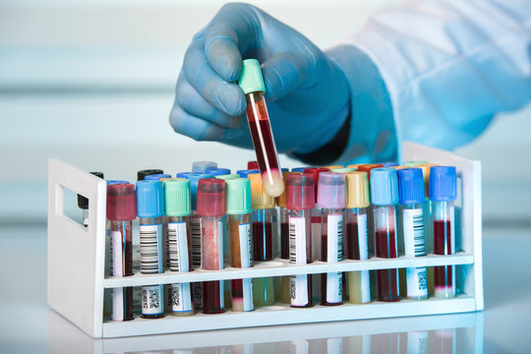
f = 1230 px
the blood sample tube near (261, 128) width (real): 1.3 centimeters
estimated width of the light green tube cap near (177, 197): 1.5 centimeters
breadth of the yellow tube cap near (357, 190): 1.3 centimeters
